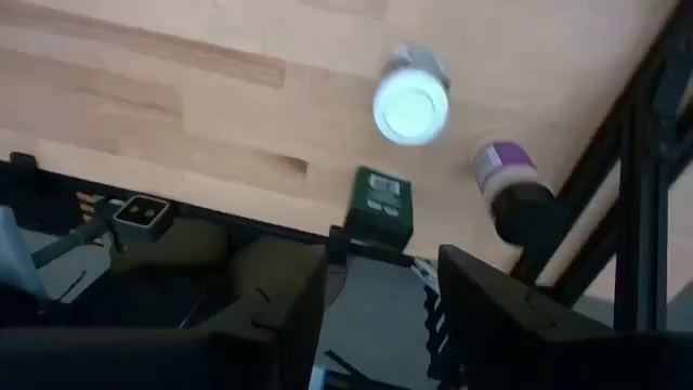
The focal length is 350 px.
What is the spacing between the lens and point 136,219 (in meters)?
0.374

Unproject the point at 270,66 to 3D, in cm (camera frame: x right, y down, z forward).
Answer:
(-7.1, -11.6, 31.3)

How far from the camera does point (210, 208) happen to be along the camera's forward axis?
411 millimetres

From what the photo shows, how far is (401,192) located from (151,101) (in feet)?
0.860

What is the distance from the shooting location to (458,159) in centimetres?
33.8

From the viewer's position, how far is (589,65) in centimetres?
27.9

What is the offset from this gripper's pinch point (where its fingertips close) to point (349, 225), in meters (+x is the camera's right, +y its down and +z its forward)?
(-0.011, 0.006, 0.189)

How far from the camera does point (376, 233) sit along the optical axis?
0.971 feet

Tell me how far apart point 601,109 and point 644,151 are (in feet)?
0.188

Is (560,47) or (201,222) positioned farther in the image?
(201,222)

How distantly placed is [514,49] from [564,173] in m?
0.131

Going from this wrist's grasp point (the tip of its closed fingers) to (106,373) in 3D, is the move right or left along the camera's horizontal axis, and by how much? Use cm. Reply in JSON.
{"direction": "left", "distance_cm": 3.6}

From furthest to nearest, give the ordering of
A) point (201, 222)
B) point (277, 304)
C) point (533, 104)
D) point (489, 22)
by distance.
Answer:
point (201, 222), point (533, 104), point (489, 22), point (277, 304)

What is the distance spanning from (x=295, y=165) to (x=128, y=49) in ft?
0.607

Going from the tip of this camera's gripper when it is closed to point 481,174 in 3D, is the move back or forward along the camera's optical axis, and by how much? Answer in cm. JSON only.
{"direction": "forward", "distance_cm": 17.9}

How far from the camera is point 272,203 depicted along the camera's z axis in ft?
1.296

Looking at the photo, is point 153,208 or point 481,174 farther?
point 153,208

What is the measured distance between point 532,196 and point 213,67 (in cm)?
28.6

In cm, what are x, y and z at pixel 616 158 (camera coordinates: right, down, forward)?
(23.1, -3.3, 30.1)

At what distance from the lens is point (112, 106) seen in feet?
1.163

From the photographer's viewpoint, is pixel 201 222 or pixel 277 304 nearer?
pixel 277 304

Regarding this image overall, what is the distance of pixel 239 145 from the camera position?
1.183ft

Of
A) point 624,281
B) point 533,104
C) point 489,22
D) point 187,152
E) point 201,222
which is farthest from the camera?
point 201,222

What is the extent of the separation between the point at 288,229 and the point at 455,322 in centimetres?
33.7

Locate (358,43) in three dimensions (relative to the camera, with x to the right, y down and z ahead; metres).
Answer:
(0.008, -0.128, 0.294)

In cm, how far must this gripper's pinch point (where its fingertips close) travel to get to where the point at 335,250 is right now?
29.9

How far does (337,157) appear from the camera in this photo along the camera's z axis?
0.354 metres
